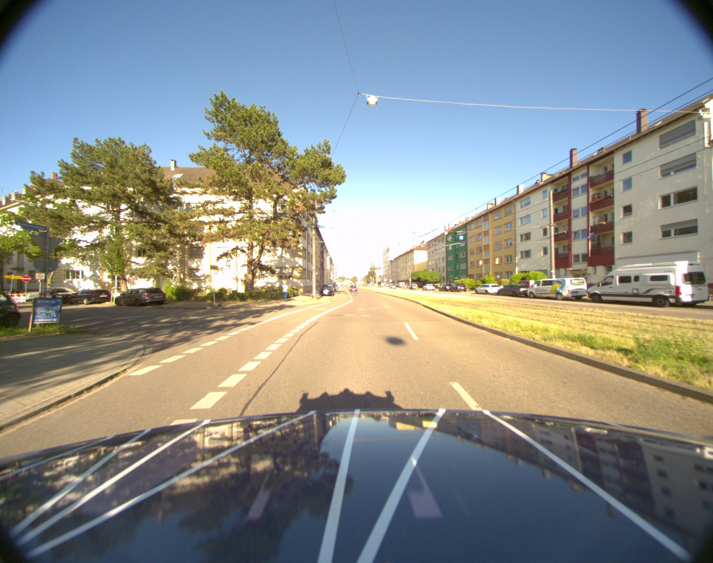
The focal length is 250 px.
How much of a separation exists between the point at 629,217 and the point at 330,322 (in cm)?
3347

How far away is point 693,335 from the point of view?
704 cm

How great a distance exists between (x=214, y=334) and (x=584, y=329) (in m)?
12.8

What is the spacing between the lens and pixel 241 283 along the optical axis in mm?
36190

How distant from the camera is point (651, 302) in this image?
52.8 ft

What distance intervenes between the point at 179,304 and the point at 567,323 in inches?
996

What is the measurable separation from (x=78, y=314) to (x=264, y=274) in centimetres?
1522

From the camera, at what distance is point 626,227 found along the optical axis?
84.5 ft

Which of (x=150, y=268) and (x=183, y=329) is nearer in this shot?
(x=183, y=329)

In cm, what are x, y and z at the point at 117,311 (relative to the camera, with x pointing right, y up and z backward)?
(-1633, -184, -1698)

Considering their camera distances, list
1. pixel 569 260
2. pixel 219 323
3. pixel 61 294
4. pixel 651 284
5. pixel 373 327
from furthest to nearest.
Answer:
pixel 569 260 → pixel 61 294 → pixel 651 284 → pixel 219 323 → pixel 373 327

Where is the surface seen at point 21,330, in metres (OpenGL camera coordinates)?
(-13.02, -1.79, -9.70)

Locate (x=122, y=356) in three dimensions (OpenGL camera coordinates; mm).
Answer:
(-6090, -1861, -6482)

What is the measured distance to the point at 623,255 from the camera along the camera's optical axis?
1026 inches

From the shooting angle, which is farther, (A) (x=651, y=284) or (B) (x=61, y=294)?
(B) (x=61, y=294)

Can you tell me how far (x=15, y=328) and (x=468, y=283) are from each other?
5559cm

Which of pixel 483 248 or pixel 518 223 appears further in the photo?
pixel 483 248

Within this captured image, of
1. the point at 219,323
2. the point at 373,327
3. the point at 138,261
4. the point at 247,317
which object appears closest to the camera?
the point at 373,327

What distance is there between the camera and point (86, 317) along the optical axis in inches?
559

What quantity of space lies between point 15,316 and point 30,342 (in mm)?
4390

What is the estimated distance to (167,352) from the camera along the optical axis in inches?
265

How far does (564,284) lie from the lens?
2252 centimetres

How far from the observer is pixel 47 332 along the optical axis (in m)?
9.24
